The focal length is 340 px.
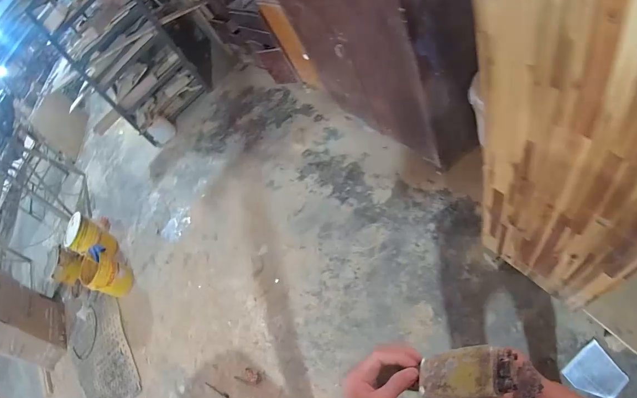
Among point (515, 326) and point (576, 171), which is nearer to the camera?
point (576, 171)

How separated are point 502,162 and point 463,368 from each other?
615 mm

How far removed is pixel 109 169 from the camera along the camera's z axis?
3713 millimetres

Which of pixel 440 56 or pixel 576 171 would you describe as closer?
pixel 576 171

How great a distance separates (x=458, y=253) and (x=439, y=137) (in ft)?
1.911

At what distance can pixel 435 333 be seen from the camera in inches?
55.11

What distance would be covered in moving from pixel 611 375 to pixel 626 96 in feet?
4.381

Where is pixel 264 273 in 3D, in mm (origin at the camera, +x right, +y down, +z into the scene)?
(-328, 444, 1983)

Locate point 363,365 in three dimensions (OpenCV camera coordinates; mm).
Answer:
(47, 192, 353)

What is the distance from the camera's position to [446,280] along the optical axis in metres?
1.503

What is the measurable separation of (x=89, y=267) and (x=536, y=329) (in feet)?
10.243

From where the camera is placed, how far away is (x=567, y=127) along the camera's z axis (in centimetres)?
49.3

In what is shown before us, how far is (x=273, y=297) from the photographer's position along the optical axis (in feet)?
6.218

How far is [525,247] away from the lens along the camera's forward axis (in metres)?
1.062

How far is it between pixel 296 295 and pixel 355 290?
1.126 ft

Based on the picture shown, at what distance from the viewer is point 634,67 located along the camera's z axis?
286 millimetres

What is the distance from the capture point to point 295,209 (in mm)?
2111

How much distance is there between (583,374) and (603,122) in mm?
1287

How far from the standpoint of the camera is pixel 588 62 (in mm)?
356

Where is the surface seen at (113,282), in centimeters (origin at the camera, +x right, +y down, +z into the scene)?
(-173.6, 68.4, 240.1)
